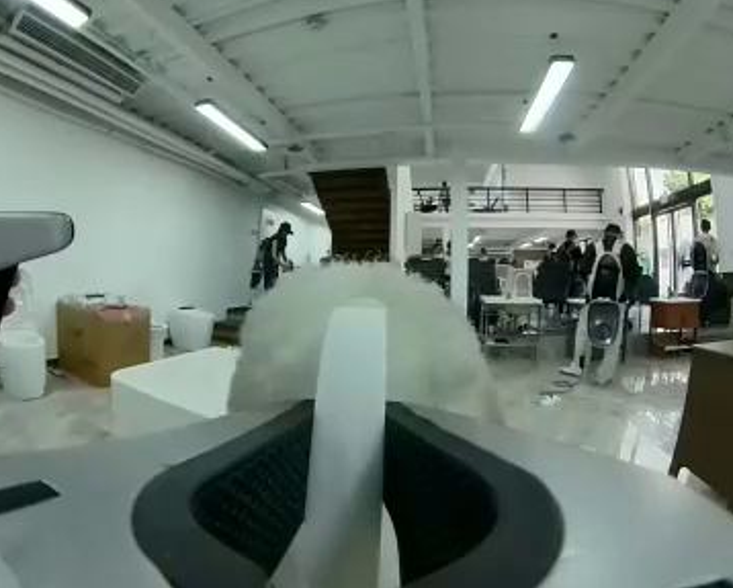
Locate any tub with one point. Not visible? Then just say 'unknown'.
Answer:
<173, 392>
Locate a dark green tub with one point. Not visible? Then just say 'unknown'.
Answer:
unknown
